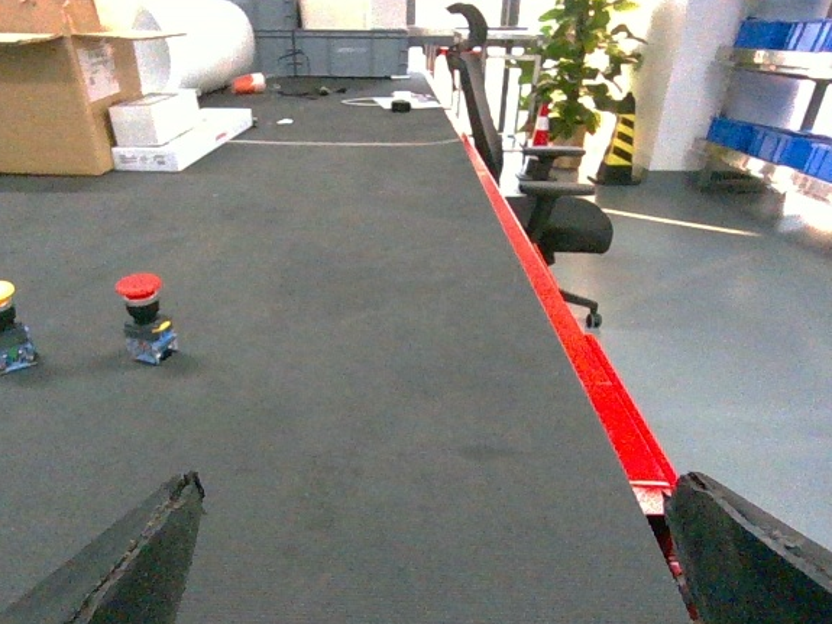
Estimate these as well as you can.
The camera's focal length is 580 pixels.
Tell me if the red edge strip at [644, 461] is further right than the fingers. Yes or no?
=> Yes
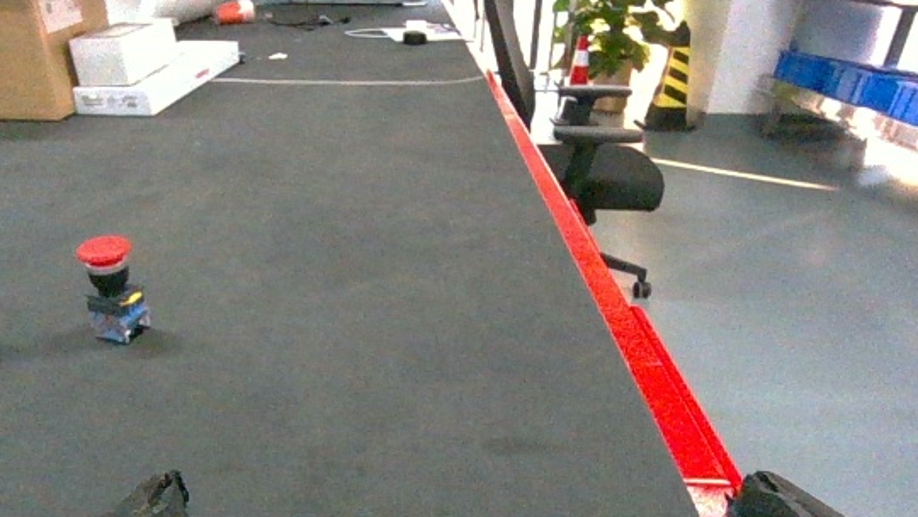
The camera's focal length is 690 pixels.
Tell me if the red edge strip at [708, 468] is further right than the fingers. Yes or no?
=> Yes
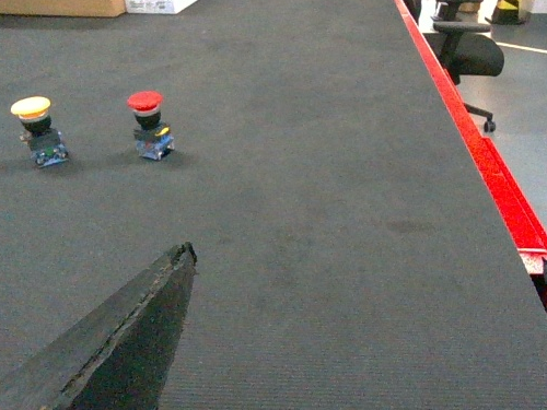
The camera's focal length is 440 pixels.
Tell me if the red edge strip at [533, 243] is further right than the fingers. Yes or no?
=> Yes
